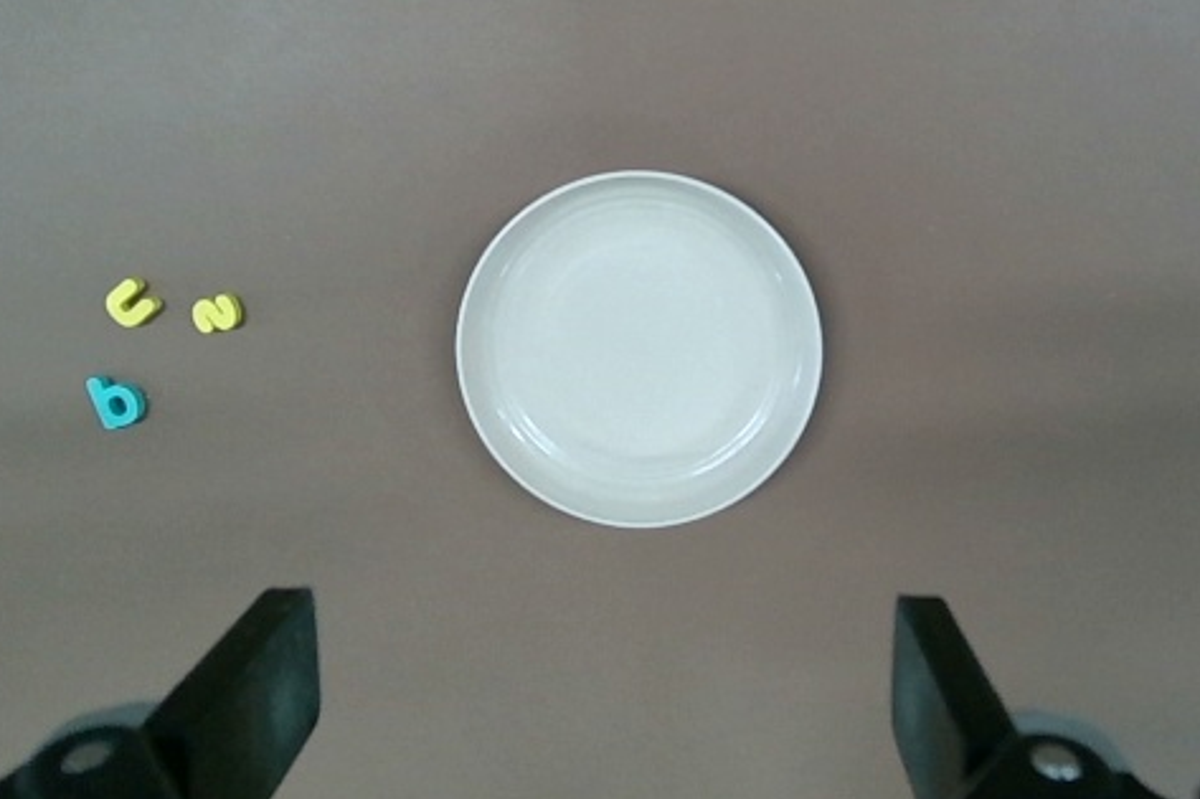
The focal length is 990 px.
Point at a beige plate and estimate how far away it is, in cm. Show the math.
Location: (643, 348)
Edge pixels: (455, 351), (823, 351)
Apparent size = 823 - 455 = 368 px
Real size ~ 20.0 cm
Distance from the camera = focal length * real size / apparent size = 990 * 20.0 / 368 = 53.8 cm
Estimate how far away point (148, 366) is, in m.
0.567
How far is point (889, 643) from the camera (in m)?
0.575
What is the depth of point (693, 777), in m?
0.592
